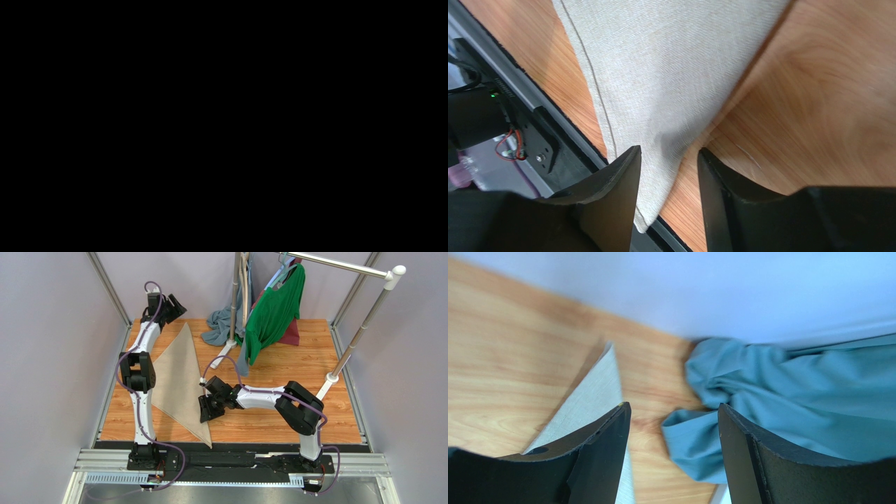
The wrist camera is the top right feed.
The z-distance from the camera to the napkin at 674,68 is 13.6 centimeters.
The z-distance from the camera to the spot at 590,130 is 21.8 centimeters.
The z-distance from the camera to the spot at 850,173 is 10.7 centimeters.
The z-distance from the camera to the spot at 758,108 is 11.9 centimeters.
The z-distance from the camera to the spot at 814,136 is 10.9 centimeters.
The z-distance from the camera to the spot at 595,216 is 6.4 centimeters.
